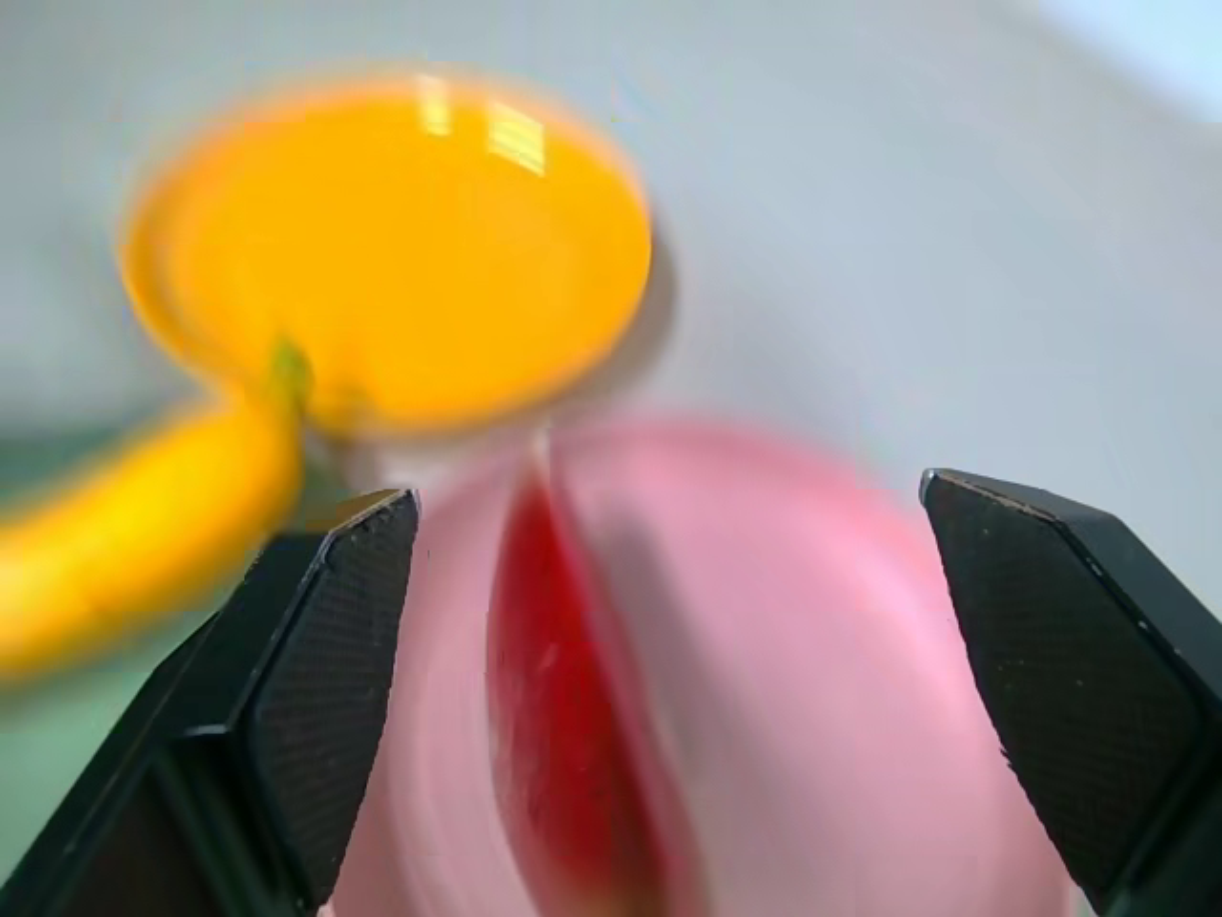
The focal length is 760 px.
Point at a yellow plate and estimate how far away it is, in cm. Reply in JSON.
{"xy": [440, 306], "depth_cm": 28.5}
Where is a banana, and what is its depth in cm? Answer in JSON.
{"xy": [134, 543], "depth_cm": 18.3}
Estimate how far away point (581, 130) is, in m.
0.370
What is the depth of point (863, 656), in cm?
22.2
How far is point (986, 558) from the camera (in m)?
0.087
